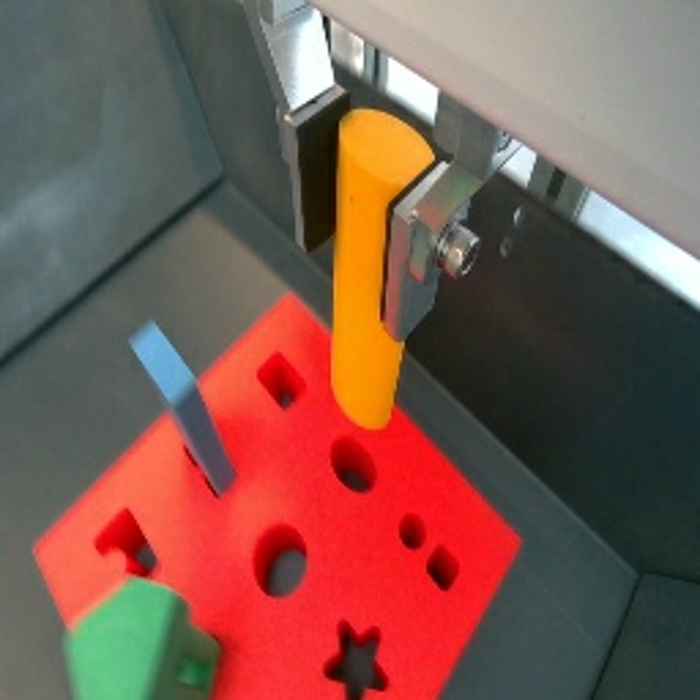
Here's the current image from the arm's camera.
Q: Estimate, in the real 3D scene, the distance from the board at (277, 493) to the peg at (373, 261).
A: 19.0 cm
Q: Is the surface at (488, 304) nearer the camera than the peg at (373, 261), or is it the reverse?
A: the peg at (373, 261)
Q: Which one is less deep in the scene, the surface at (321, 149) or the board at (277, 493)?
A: the surface at (321, 149)
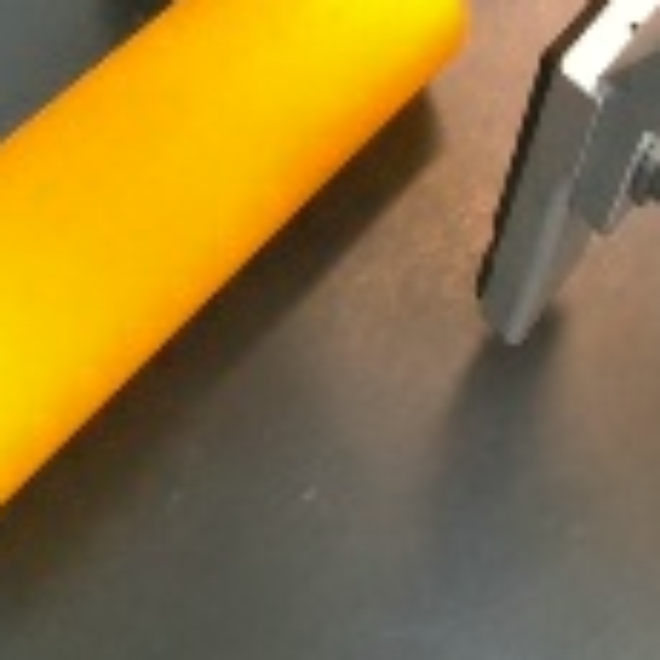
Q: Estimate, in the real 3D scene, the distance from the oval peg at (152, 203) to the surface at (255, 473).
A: 3.2 cm
